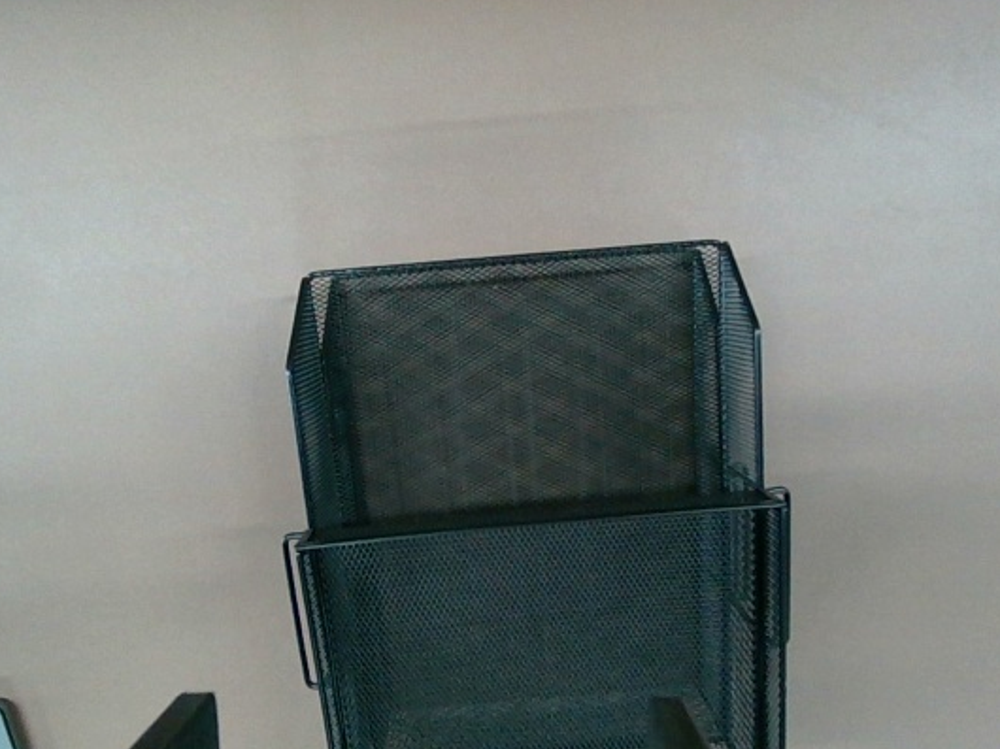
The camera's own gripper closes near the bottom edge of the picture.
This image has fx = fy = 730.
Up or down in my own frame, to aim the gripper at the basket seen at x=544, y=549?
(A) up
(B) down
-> (B) down
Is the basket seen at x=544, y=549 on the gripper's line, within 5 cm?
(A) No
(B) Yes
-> (A) No
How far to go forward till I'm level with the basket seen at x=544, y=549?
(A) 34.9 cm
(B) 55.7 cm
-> (A) 34.9 cm
